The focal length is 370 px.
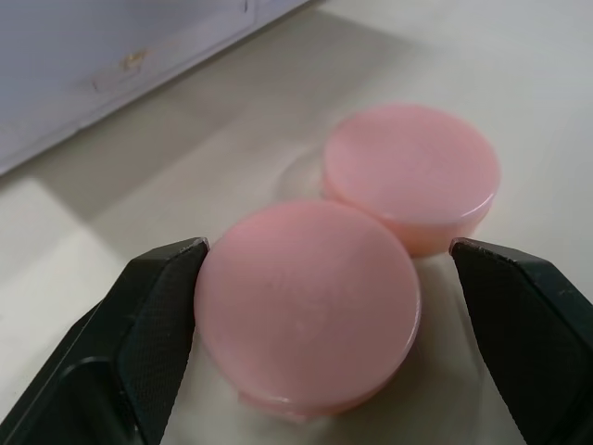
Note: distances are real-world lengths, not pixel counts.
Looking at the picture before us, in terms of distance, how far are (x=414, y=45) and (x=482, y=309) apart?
0.152 m

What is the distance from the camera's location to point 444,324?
0.094 metres

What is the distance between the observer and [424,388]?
0.278ft

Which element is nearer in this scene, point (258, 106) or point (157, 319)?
point (157, 319)

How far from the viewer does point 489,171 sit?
0.346 ft

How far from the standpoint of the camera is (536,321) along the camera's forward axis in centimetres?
6.4

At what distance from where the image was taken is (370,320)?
7.6cm

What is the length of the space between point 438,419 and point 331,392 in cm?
3.0

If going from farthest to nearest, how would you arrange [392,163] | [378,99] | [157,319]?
1. [378,99]
2. [392,163]
3. [157,319]

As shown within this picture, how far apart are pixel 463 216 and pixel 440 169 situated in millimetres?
17

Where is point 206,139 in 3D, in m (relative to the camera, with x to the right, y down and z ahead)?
(-0.034, -0.032, 0.147)

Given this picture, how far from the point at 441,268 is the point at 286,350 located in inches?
2.17

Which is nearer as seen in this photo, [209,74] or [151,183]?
[151,183]

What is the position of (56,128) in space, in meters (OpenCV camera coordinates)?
(-0.085, -0.033, 0.132)

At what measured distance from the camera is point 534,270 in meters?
0.069

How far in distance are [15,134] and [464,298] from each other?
5.89 inches

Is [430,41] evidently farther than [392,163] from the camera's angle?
Yes

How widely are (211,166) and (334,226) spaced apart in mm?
65

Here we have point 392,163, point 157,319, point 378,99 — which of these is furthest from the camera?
point 378,99

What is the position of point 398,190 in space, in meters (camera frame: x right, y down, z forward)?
(0.030, -0.008, 0.104)

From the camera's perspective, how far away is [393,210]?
9.9 centimetres

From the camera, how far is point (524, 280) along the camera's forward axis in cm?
6.8

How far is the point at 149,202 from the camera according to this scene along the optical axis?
126 mm
